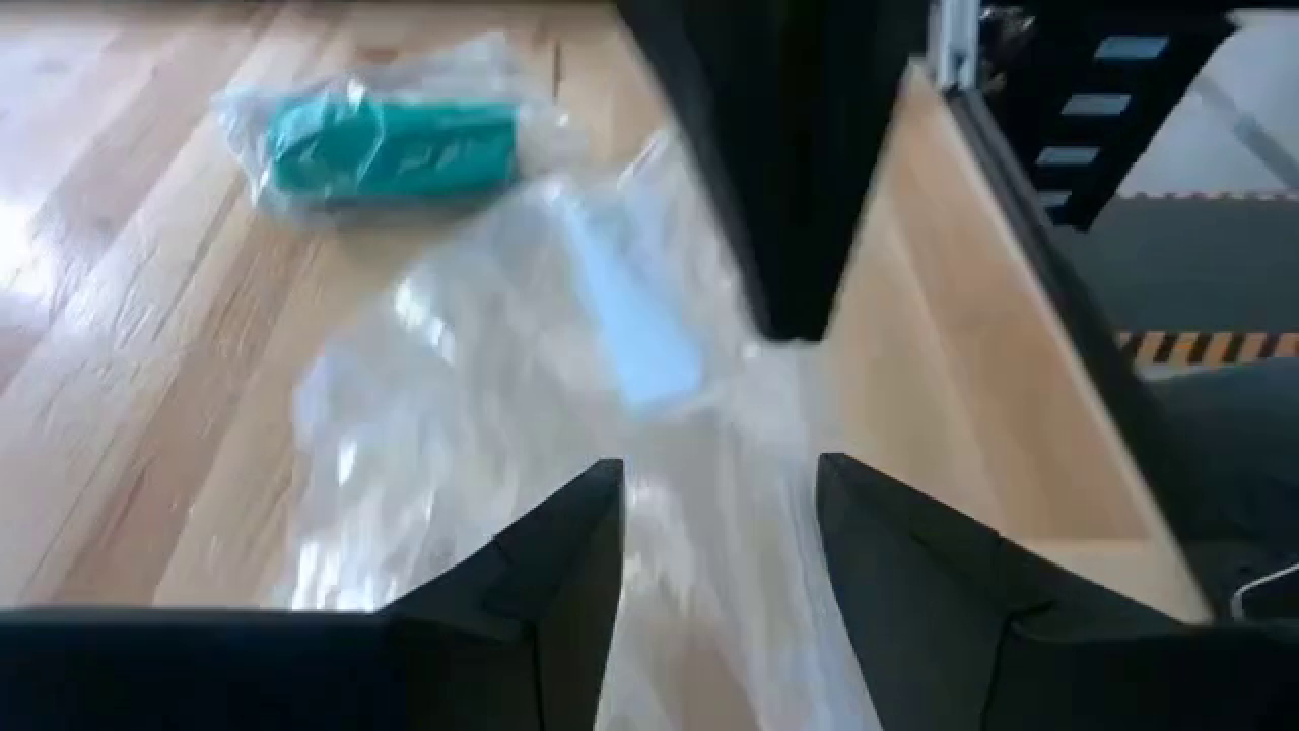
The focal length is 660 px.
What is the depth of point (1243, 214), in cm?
149.2
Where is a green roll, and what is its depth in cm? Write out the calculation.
Location: (368, 149)
Edge pixels: (266, 148), (514, 148)
Apparent size = 514 - 266 = 248 px
True size ~ 9.8 cm
Depth = focal length * true size / apparent size = 660 * 9.8 / 248 = 26.1 cm
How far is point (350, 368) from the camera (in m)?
0.247
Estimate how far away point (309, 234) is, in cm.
29.2
